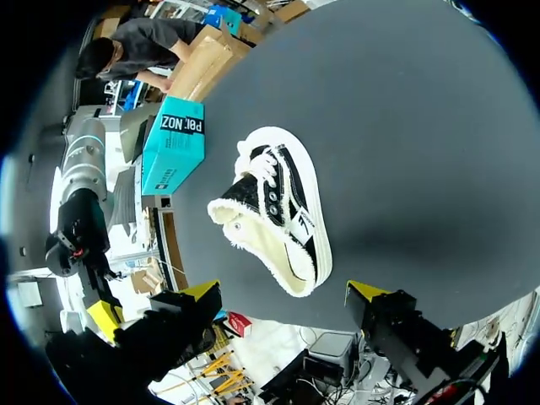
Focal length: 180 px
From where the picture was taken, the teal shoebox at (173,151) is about 38.0 centimeters away.
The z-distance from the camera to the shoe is 18.8 centimeters.
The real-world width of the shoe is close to 19.6 centimeters.
